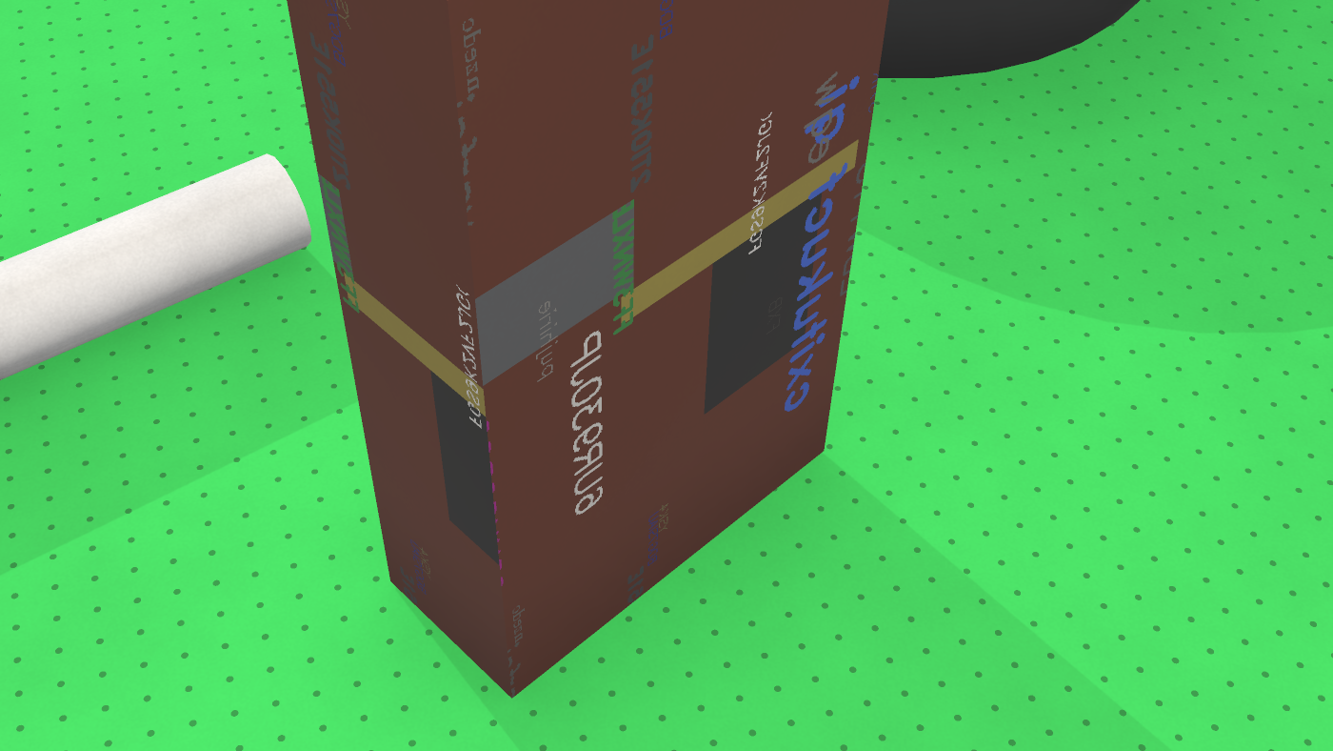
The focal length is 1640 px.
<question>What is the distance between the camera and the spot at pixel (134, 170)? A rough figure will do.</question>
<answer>0.44 m.</answer>
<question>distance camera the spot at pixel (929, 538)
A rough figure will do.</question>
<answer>0.36 m.</answer>
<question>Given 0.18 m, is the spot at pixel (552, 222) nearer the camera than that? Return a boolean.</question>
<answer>False</answer>
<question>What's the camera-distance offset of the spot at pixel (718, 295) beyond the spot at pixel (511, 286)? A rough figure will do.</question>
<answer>0.05 m.</answer>
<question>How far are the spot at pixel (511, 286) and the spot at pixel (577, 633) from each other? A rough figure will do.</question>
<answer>0.11 m.</answer>
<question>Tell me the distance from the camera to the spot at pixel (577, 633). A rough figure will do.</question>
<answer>0.34 m.</answer>
